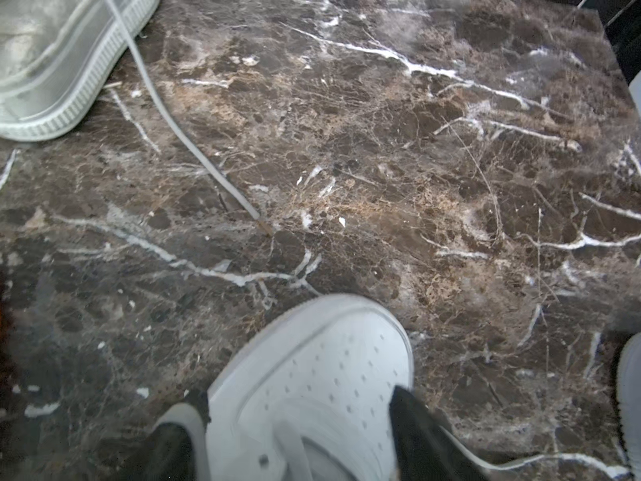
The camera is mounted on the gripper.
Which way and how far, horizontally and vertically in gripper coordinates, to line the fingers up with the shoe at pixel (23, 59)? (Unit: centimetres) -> left 17.7 cm and up 11.2 cm
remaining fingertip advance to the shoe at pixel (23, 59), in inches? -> 5.6 in
